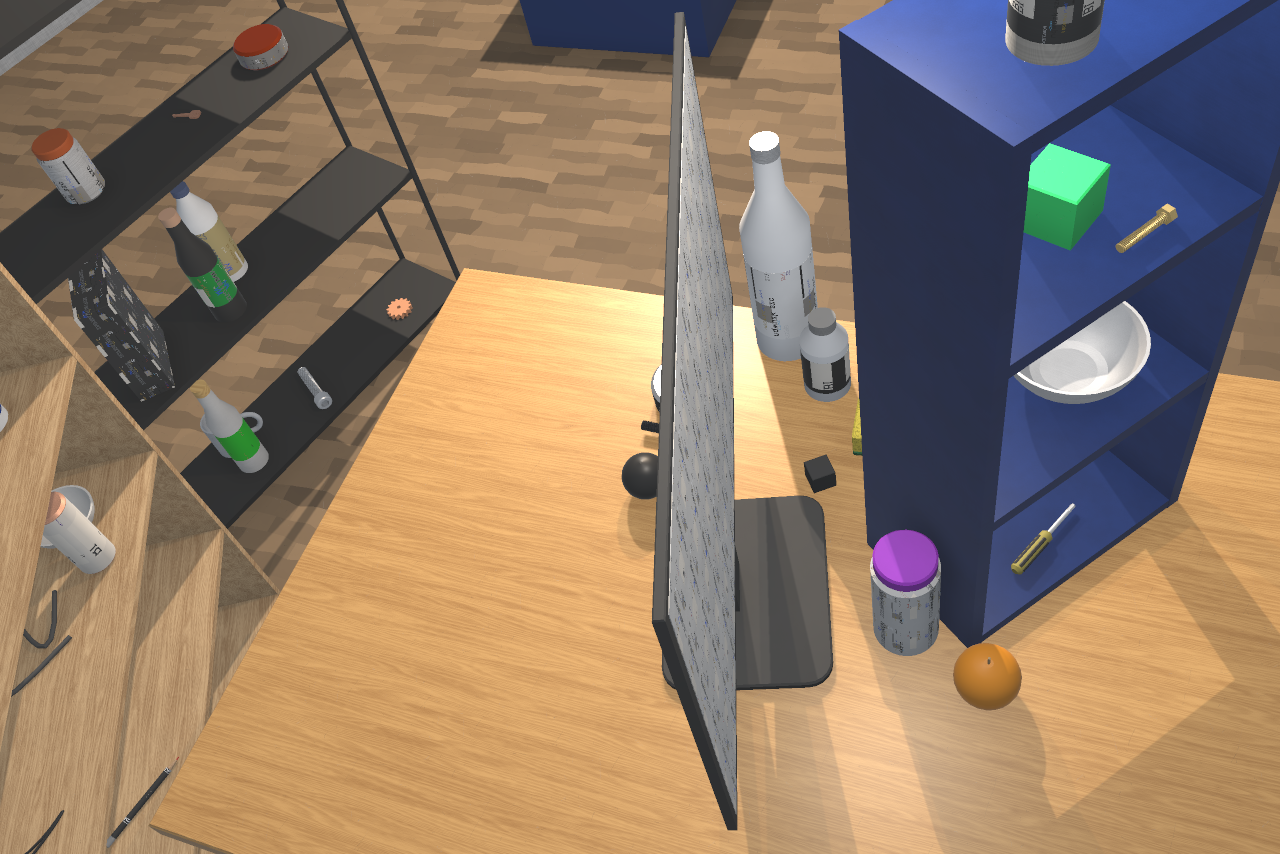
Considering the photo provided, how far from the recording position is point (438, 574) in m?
1.325

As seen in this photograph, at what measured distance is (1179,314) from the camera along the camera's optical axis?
103.5 centimetres

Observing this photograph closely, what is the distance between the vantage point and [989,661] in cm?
108.5

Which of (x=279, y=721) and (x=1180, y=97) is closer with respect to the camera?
(x=1180, y=97)

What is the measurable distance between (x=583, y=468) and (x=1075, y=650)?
0.559 m

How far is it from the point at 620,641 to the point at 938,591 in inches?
13.09

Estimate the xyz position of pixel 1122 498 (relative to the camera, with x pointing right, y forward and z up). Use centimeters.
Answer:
(48.9, 121.4, -7.2)

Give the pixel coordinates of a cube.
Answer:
[1064, 195]

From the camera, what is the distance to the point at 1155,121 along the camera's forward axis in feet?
3.067

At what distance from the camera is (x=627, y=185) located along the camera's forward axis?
261.7cm

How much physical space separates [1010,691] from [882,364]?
34.1 centimetres

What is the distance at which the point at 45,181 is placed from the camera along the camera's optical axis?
302.0 centimetres

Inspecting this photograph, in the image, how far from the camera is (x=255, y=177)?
287.4 centimetres

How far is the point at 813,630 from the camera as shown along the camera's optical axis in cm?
119.2

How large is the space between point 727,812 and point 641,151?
77.69 inches

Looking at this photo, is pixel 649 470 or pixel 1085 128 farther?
pixel 649 470

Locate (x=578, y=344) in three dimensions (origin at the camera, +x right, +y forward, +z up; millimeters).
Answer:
(-77, 1493, 103)

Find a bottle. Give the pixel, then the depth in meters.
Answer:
(777, 255), 1.277 meters

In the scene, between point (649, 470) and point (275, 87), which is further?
point (275, 87)
